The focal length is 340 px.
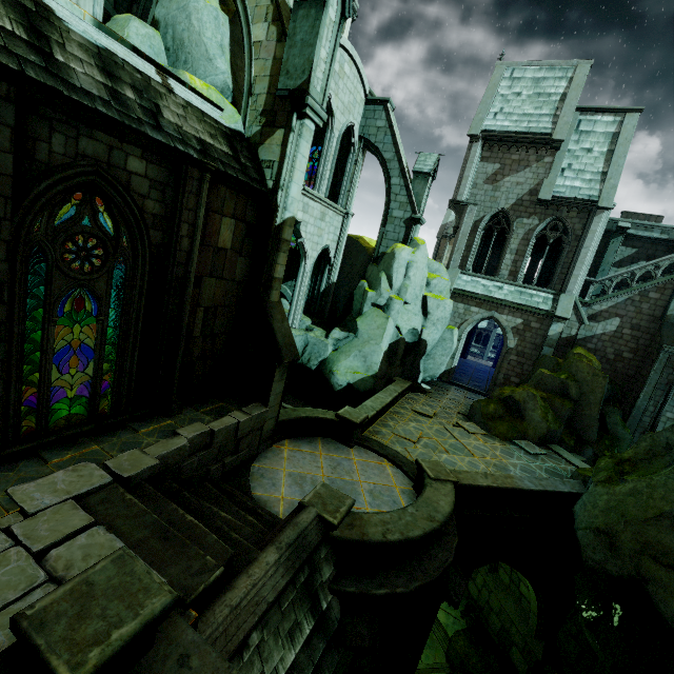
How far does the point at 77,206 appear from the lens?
5535mm

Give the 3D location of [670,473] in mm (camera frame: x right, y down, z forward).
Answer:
(8353, 3418, 8445)

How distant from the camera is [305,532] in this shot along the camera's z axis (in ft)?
20.7

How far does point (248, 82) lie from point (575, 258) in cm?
2003

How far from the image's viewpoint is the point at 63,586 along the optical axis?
10.4 feet

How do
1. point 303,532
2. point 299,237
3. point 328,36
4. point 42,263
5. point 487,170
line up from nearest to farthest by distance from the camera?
point 303,532 → point 42,263 → point 328,36 → point 299,237 → point 487,170

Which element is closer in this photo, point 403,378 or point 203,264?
point 203,264

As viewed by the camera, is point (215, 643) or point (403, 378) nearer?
point (215, 643)

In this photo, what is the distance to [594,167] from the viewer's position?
65.5ft

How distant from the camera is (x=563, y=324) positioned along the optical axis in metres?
19.9

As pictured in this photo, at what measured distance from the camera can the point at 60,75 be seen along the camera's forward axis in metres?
4.93

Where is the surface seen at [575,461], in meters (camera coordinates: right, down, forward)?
(10.51, 5.50, 14.85)

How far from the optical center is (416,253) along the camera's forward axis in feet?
61.1

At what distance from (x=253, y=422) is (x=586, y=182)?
23.0m

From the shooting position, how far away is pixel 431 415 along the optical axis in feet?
53.1

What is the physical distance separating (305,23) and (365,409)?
11.8 meters

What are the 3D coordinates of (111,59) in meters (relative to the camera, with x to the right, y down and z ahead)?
(-4.00, -4.91, 5.96)

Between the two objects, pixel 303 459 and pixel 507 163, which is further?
pixel 507 163

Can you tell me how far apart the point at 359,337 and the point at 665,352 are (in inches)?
643

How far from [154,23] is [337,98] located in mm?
10250

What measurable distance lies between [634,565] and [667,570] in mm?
573

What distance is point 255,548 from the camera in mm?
5699

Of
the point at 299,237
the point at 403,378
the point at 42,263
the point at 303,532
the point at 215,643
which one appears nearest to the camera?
the point at 215,643
